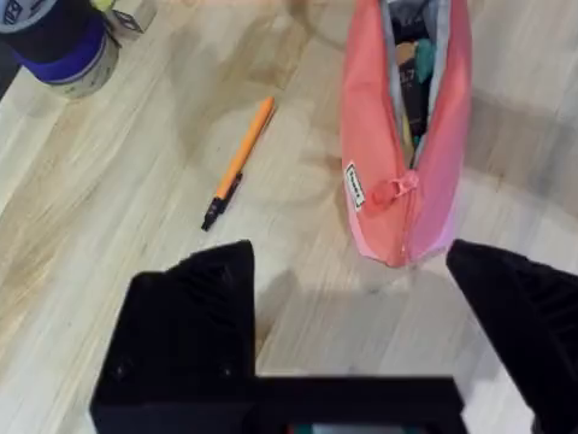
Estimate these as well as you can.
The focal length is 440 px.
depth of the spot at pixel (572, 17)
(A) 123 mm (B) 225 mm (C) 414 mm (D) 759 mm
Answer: (C)
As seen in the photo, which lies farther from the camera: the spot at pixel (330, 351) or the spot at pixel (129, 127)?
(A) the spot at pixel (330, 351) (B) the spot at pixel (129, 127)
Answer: (B)
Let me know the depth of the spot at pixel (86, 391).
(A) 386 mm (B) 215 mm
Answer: (A)
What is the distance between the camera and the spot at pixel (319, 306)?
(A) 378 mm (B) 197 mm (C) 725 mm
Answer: (A)
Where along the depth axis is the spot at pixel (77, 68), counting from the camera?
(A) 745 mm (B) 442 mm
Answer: (B)
